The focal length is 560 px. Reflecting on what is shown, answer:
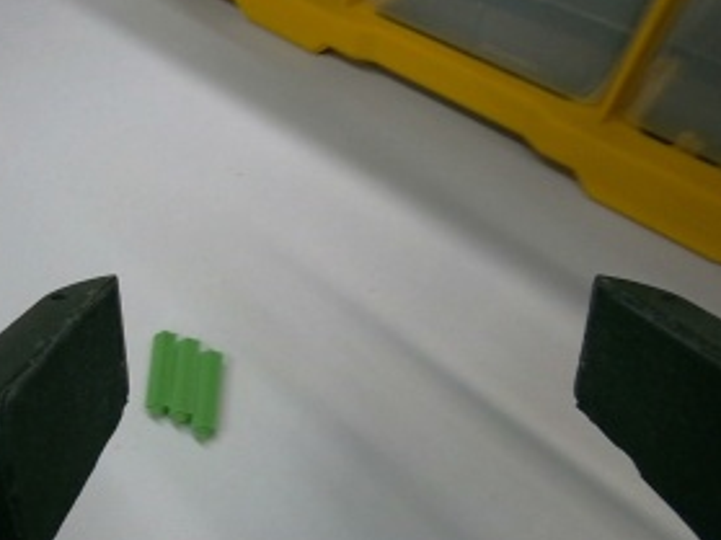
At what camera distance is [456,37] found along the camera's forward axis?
0.768 ft

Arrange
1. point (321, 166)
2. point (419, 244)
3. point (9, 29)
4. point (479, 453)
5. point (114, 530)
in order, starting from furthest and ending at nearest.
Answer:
point (9, 29), point (321, 166), point (419, 244), point (479, 453), point (114, 530)

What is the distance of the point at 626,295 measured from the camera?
0.300ft

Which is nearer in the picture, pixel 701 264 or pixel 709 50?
pixel 709 50

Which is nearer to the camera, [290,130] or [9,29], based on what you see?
[290,130]

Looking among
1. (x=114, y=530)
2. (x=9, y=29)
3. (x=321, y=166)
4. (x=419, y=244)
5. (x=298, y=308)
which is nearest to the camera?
(x=114, y=530)

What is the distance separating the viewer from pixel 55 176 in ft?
0.674

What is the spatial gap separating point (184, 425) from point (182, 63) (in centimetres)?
18.2

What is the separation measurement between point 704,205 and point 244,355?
157 mm

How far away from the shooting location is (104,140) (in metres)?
0.220

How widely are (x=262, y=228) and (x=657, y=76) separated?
5.62 inches

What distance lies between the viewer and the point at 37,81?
0.793ft

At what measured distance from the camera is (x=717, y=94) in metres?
0.190

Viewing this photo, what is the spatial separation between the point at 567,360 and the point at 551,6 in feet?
0.403

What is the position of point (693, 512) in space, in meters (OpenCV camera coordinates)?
(0.045, 0.033, 0.081)

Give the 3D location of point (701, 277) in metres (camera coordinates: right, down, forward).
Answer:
(0.115, 0.003, 0.203)

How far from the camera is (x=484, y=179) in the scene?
0.226 meters

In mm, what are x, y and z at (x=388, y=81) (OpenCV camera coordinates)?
(13, -88, 263)

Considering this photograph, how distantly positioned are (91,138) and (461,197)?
151 millimetres

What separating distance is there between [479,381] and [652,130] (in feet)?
0.371

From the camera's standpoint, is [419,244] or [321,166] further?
[321,166]

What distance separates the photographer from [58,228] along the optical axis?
7.49 inches

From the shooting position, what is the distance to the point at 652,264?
0.205 meters
